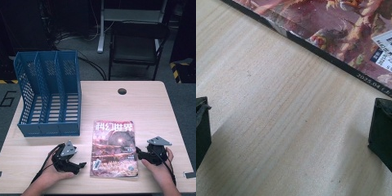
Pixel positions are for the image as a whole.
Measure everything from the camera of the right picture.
Q1. Is the gap between the camera and the spot at pixel x=317, y=144 smaller than 20cm? Return a boolean.
A1. true

Q2. Is the gap between the camera and the spot at pixel x=278, y=68 smaller than 6.6cm? Return a boolean.
A2. false

Q3. Is the gap between the camera and the spot at pixel x=296, y=161 smaller than 18cm? Return a boolean.
A3. true

